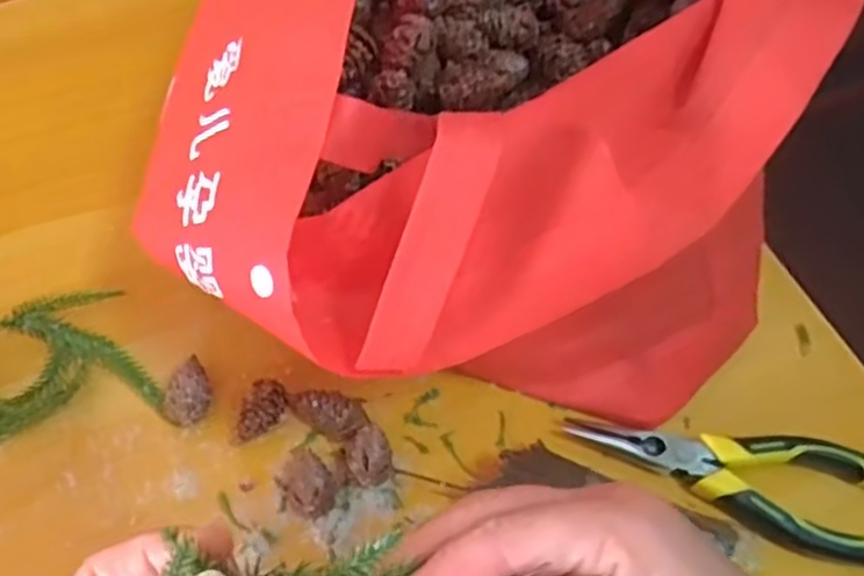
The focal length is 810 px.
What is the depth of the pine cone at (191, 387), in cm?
41.4
